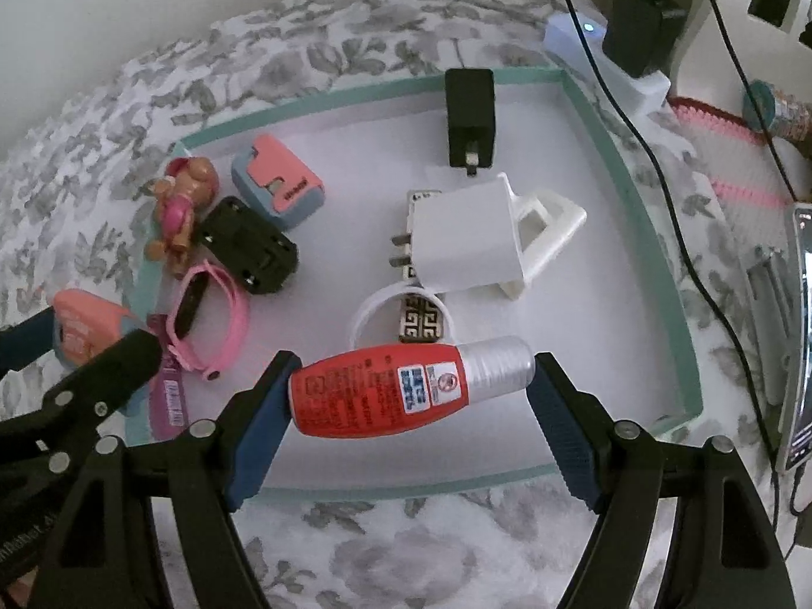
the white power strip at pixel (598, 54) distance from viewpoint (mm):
223
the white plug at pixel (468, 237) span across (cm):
5
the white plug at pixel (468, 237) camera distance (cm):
14
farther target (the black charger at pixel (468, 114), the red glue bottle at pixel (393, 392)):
black charger
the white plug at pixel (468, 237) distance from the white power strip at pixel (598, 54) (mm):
213
